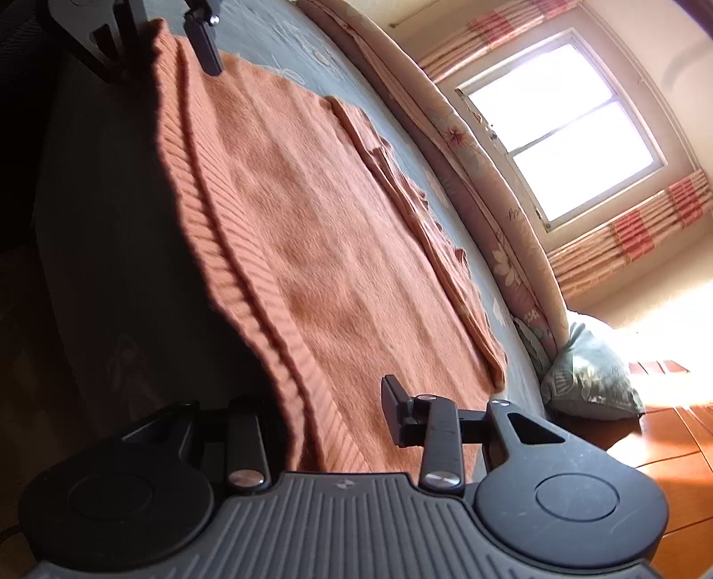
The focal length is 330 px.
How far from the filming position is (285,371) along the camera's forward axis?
93 millimetres

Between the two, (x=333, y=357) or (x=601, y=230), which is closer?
(x=333, y=357)

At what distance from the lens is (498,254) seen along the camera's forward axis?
1.023m

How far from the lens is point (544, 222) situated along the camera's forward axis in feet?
7.332

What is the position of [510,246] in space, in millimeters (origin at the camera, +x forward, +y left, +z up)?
(1017, -559, 203)

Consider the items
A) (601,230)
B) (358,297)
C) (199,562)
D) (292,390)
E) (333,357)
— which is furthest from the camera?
(601,230)

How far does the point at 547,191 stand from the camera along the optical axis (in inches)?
87.24

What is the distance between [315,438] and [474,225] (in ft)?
3.549

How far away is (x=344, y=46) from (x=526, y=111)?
77.21 inches

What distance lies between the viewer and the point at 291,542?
41 mm

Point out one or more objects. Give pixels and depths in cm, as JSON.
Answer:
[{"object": "hem", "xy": [250, 276], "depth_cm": 9.6}, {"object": "pillow", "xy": [588, 374], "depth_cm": 83.0}]

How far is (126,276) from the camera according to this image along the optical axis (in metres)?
0.104

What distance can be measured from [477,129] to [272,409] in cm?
283.8

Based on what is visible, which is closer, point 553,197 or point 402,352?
point 402,352

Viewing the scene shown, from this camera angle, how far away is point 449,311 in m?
0.387

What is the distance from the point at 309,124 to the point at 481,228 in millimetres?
862

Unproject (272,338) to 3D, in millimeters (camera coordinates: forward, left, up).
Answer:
(94, 21, -9)

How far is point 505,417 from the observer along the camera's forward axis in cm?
7.9
